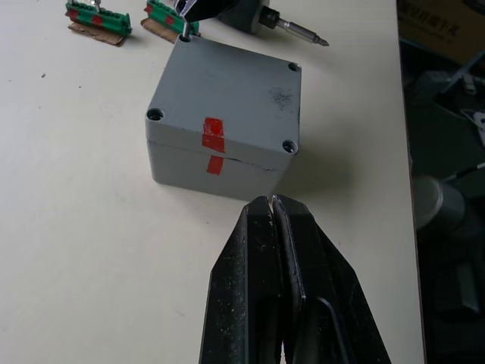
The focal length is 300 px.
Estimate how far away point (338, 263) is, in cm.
6.9
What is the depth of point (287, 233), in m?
0.073
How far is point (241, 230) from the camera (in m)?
0.076
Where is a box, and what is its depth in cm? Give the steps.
Position in the image: (223, 115)
Edges: (150, 104), (298, 134)
Size in pixels = sqrt((298 - 150)^2 + (134 - 104)^2) = 151 px
Actual size: about 7.5 cm
Distance from the camera = focal length * actual size / size in pixels = 300 * 7.5 / 151 = 14.9 cm
